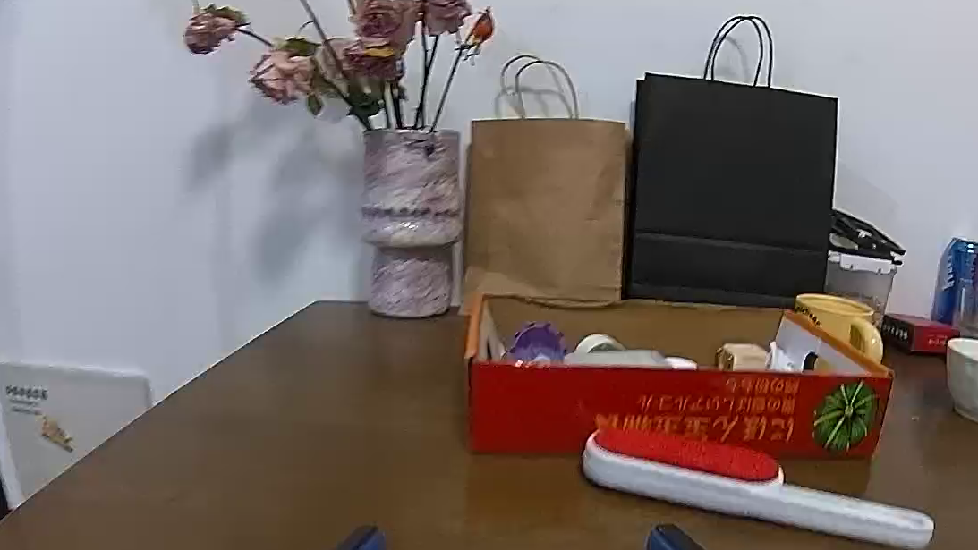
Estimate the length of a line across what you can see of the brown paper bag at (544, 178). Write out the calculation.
True span ≈ 20.9 cm
Opposite edges: (467, 175), (625, 183)
Span in pixels = √((625 - 467)² + (183 - 175)²) = 158 px
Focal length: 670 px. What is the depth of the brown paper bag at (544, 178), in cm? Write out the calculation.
Distance = focal length · true span / span in pixels = 670 · 20.9 / 158 = 88.6 cm
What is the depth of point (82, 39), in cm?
85.8
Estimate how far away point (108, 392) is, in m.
1.045
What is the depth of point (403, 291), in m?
0.840
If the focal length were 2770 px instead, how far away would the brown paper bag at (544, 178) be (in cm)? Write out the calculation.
Distance = focal length · true span / span in pixels = 2770 · 20.9 / 158 = 366.4 cm
